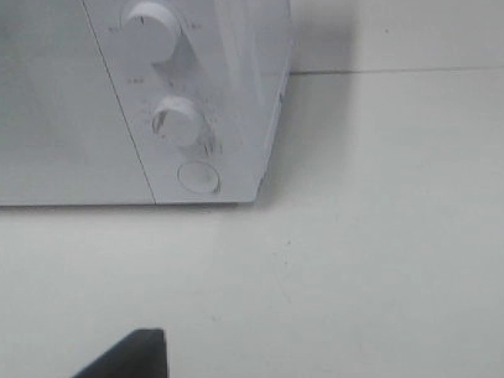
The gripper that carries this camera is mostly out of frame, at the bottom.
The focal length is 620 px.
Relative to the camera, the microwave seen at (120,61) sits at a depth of 0.47 m.
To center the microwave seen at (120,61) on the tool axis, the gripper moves 0.16 m left and 0.01 m up.
